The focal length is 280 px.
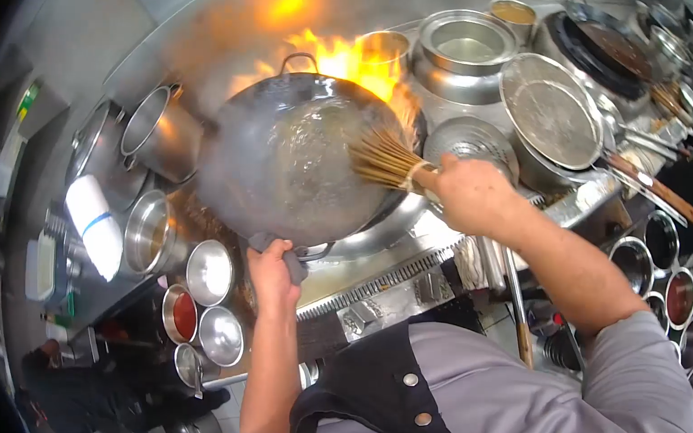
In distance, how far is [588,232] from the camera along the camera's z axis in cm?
145.2

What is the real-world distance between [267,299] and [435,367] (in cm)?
22.9

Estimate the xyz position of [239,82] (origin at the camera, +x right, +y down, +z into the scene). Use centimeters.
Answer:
(-27.4, -31.8, 58.9)

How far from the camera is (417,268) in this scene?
0.629 m

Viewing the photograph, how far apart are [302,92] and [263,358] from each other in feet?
1.886

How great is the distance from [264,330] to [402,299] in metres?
0.323

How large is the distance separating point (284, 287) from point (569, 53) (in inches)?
40.69

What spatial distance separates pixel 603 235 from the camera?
3.896 feet

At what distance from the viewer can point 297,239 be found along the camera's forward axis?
18.71 inches

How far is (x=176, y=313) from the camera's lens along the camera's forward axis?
67.1cm

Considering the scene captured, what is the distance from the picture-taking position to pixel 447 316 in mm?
1214

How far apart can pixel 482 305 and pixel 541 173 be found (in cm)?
81.9

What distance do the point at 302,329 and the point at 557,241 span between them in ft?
1.849

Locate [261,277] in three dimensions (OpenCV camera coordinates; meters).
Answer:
(-0.120, 0.083, 0.370)

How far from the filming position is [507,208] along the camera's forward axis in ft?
0.846

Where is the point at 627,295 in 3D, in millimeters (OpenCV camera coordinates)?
(294, 89, 171)

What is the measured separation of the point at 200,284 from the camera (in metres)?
0.649

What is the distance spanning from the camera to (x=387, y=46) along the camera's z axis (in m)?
0.712
